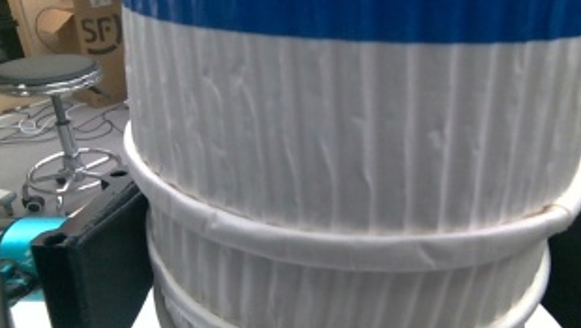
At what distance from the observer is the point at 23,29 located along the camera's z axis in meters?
2.301

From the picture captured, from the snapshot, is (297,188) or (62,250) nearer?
(297,188)

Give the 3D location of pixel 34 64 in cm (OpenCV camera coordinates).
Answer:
(-82.5, -32.0, 132.6)

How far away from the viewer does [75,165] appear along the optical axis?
1.530 m

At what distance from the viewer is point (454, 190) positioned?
0.041 meters

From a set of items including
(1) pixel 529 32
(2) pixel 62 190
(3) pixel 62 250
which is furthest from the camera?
(2) pixel 62 190

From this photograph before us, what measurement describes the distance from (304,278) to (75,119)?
2.482 meters

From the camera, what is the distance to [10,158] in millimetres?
1844

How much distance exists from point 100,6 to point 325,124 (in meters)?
2.578

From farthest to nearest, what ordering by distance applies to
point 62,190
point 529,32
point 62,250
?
point 62,190
point 62,250
point 529,32

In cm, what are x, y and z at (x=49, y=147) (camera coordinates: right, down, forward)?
(-114.5, -8.0, 194.5)

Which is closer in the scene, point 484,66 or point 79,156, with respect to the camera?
point 484,66

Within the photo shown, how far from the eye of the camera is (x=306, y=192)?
0.042m

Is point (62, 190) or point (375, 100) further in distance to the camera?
point (62, 190)

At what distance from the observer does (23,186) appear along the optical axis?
4.884 feet

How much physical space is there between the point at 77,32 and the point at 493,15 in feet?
8.461

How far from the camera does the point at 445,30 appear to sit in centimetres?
3.4

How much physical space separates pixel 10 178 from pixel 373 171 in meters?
2.013

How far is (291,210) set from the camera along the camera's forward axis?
0.043 m

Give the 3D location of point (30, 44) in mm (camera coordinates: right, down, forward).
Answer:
(-1481, -685, 2349)

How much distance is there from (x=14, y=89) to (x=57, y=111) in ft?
0.611

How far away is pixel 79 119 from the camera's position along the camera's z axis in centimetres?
222.1
